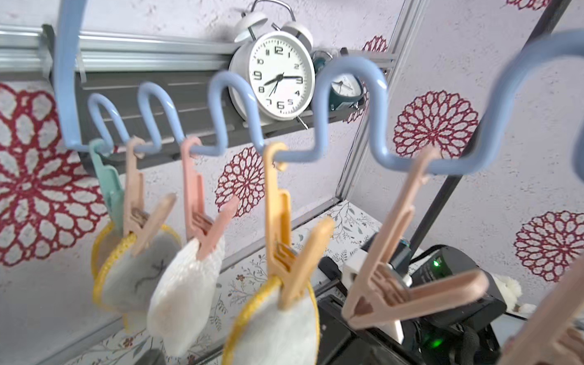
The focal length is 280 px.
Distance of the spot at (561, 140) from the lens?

25.8 in

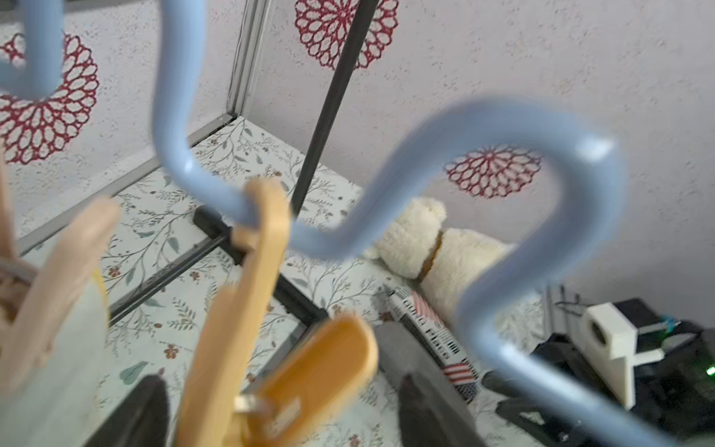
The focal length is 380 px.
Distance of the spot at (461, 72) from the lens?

28.6 in

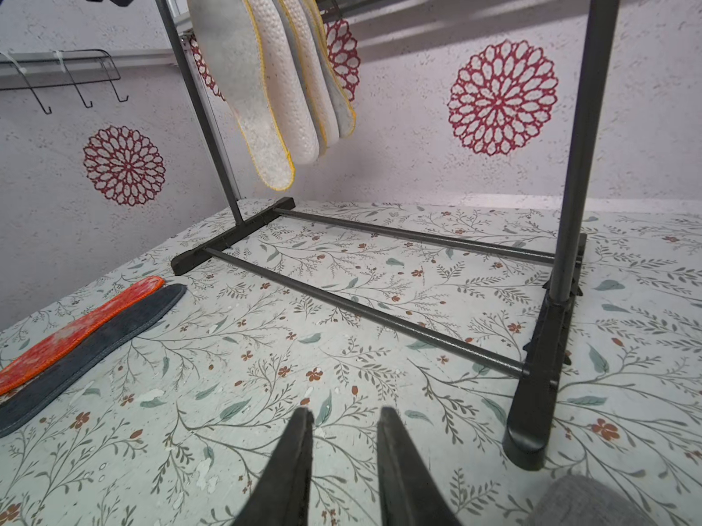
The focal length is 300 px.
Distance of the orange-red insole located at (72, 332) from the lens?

17.1 in

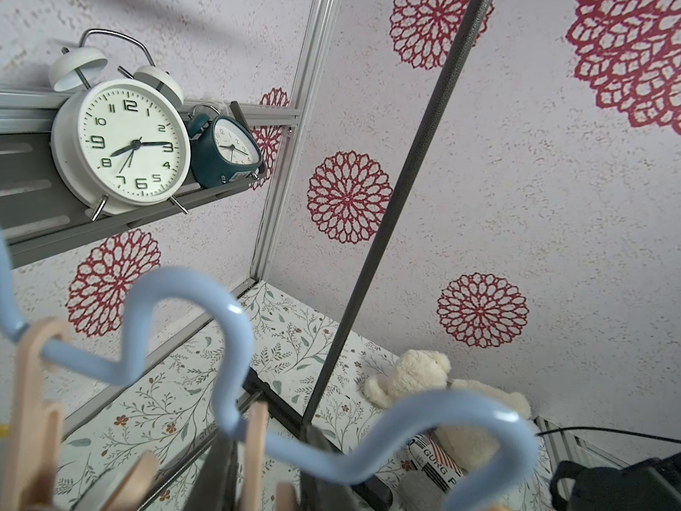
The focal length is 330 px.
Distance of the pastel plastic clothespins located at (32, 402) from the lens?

2.7 in

